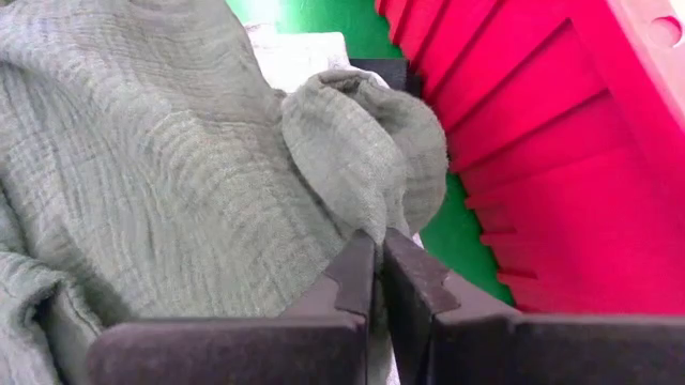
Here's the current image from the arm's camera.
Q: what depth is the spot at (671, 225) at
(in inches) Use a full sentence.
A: Measured from the camera, the spot at (671, 225) is 4.9 inches away.
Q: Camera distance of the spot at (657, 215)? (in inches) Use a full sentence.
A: The distance between the lens and the spot at (657, 215) is 5.1 inches.
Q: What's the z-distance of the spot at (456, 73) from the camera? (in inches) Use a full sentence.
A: From the lens, the spot at (456, 73) is about 9.1 inches away.
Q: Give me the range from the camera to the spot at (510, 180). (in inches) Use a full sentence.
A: Seen from the camera, the spot at (510, 180) lies at a depth of 8.6 inches.
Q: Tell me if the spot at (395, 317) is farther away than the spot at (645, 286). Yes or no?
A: No.
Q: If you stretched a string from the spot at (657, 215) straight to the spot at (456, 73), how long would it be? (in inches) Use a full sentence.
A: A straight line from the spot at (657, 215) to the spot at (456, 73) would be 5.6 inches long.
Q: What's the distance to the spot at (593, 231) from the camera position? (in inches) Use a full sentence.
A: The spot at (593, 231) appears at a camera distance of 6.5 inches.
